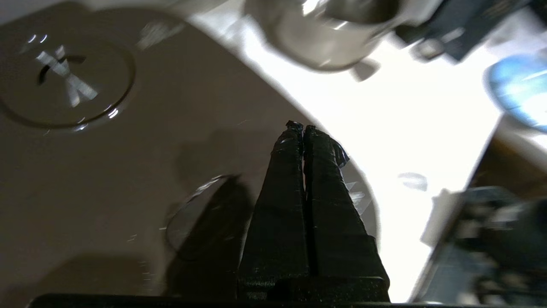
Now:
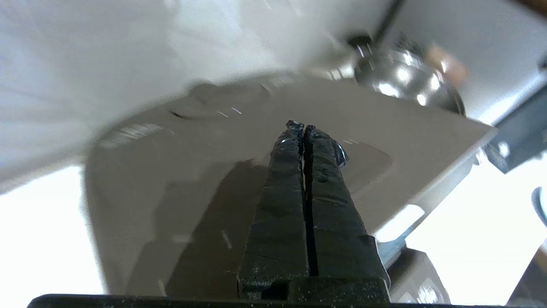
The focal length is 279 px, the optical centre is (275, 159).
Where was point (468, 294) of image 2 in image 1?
[428, 198]
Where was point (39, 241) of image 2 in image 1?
out of view
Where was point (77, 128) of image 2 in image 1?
out of view
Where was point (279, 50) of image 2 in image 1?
out of view
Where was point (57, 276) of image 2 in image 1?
out of view
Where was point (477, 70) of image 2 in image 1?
out of view
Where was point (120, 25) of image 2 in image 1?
out of view
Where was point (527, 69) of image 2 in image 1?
out of view
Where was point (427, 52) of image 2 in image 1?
out of view
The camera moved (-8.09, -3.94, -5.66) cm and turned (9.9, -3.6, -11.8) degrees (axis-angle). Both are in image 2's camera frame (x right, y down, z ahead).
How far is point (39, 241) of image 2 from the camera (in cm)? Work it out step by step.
Match in image 1: out of view, so can't triangulate
Estimated depth ≈ 37.6 cm
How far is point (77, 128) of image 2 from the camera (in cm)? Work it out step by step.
Match in image 1: out of view, so can't triangulate
Estimated depth ≈ 42.5 cm
